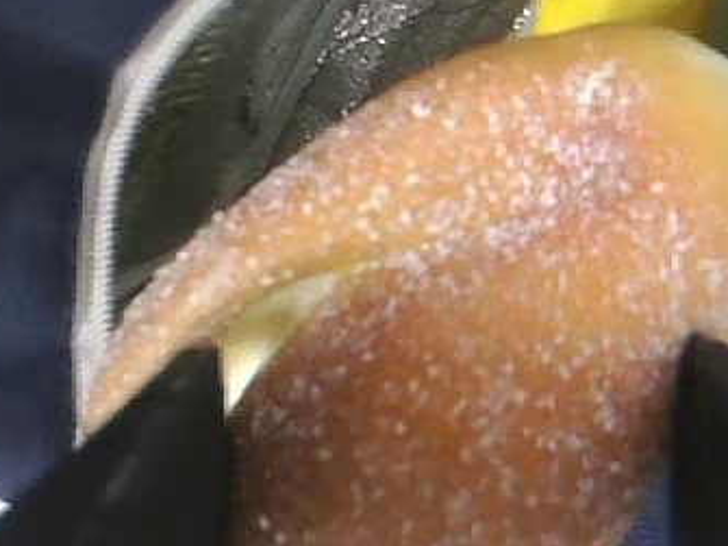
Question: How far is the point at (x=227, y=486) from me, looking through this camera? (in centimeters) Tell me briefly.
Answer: Around 12.2 cm.

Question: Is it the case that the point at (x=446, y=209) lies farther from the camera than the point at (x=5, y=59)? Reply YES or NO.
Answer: NO

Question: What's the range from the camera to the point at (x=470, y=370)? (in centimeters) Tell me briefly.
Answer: That's 11.1 cm.

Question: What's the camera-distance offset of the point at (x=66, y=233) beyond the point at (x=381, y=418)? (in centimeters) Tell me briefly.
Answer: The point at (x=66, y=233) is farther by 8.5 cm.

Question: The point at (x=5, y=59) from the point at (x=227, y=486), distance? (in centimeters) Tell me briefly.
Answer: ~9.3 cm

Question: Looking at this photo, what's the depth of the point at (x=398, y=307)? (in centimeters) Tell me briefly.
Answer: It's 11.2 cm away.

